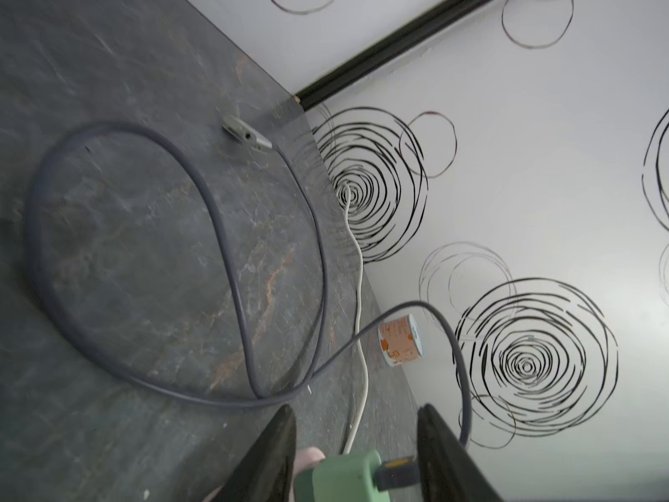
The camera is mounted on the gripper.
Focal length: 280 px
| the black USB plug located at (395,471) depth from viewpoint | 14.2cm |
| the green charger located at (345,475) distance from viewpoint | 14.4cm |
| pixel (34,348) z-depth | 11.1cm |
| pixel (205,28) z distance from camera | 32.3cm |
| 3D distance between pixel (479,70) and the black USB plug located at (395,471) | 63.4cm |
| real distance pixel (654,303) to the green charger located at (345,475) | 68.1cm |
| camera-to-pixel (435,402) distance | 61.8cm |
